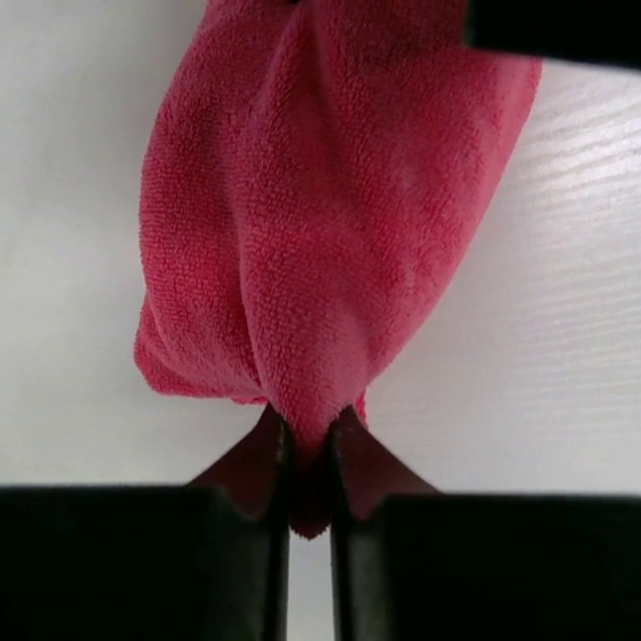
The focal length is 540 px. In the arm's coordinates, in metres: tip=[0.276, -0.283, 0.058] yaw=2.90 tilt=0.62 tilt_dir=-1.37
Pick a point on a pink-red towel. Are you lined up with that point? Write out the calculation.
Pink-red towel: at (323, 200)
Spot straight below the gripper: (351, 322)
Gap right in the picture ≈ 0.009 m, ignoring height (the point only appears left of the landing spot because of the viewpoint)
Gap up in the picture ≈ 0.051 m
Picture right, in the arm's axes = (cos(yaw), sin(yaw)) = (cos(2.90), sin(2.90)) = (-0.971, 0.239)
Picture up, in the arm's axes = (-sin(yaw), cos(yaw)) = (-0.239, -0.971)
Move = gap right × picture right + gap up × picture up = 0.009 × (-0.971, 0.239) + 0.051 × (-0.239, -0.971) = (-0.021, -0.047) m
New position = tip + move = (0.276, -0.283) + (-0.021, -0.047) = (0.255, -0.330) m
Length of the move = √((-0.021)² + (-0.047)²) = 0.051 m
Lined up (within 0.02 m)? 0.051 ≥ 0.02, so no
